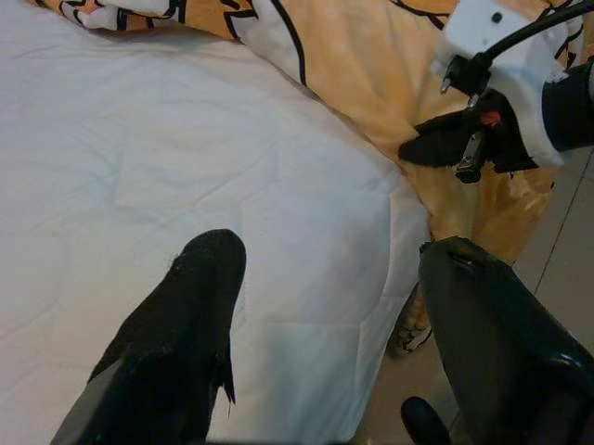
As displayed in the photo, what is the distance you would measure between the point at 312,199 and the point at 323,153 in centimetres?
4.7

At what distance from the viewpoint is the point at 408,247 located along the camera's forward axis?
0.33m

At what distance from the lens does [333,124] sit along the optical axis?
0.33m

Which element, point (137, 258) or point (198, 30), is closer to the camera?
point (137, 258)

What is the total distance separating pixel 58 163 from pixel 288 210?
183 millimetres

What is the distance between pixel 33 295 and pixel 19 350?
3.4cm

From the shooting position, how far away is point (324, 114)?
33.6 centimetres

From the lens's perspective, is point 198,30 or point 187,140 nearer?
point 187,140

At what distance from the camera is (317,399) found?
26.3 cm

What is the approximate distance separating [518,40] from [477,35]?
2.2 cm

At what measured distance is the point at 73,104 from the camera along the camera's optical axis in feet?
1.07

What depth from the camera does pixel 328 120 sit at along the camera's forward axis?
33.3 cm

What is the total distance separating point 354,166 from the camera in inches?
12.39

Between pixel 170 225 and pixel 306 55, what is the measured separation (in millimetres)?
180

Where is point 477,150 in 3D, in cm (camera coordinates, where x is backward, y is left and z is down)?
(-23.6, -11.0, -4.6)

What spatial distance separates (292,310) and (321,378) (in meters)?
0.05

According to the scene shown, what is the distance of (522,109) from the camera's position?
0.21 m

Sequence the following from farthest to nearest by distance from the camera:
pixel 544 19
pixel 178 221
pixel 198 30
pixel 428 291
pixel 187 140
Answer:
1. pixel 198 30
2. pixel 187 140
3. pixel 178 221
4. pixel 544 19
5. pixel 428 291

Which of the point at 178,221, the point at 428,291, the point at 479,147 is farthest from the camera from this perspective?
the point at 178,221

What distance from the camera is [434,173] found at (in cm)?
31.3

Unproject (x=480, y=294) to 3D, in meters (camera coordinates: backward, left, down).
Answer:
(-0.074, -0.035, 0.014)

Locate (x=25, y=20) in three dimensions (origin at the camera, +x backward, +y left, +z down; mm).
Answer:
(-388, 282, -210)
